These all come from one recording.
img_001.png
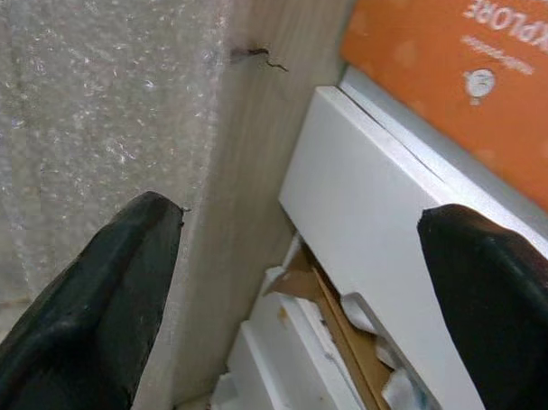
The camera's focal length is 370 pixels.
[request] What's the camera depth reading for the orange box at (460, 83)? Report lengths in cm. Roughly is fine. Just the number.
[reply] 25
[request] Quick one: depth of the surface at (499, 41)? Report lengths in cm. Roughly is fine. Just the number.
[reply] 22
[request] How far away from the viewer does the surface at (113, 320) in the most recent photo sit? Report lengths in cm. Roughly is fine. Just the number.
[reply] 6
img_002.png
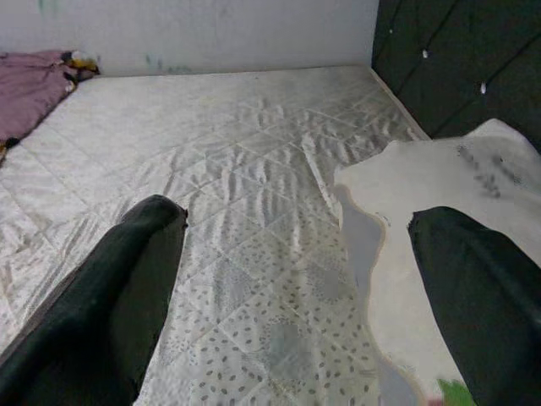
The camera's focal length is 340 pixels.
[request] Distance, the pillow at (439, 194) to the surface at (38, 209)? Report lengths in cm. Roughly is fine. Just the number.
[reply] 75
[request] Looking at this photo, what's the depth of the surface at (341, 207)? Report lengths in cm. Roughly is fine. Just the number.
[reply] 58
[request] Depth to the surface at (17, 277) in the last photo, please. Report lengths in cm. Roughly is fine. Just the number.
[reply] 57
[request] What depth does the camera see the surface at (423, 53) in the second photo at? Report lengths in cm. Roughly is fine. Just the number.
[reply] 87
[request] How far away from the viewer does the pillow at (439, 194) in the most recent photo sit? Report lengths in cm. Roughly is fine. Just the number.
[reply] 45
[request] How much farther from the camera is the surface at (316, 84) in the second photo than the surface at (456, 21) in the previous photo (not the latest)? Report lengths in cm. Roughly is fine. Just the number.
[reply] 92
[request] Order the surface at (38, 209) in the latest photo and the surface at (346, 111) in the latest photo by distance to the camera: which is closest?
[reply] surface at (38, 209) in the latest photo
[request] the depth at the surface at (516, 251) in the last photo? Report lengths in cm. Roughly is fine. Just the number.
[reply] 7
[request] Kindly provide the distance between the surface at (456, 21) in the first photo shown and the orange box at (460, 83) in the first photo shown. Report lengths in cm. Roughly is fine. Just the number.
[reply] 4
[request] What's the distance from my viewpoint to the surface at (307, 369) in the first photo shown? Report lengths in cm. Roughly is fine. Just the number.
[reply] 46
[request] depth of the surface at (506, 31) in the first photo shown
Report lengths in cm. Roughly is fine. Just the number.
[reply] 22
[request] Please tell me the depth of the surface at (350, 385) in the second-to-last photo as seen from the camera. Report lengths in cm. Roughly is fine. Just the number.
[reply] 42
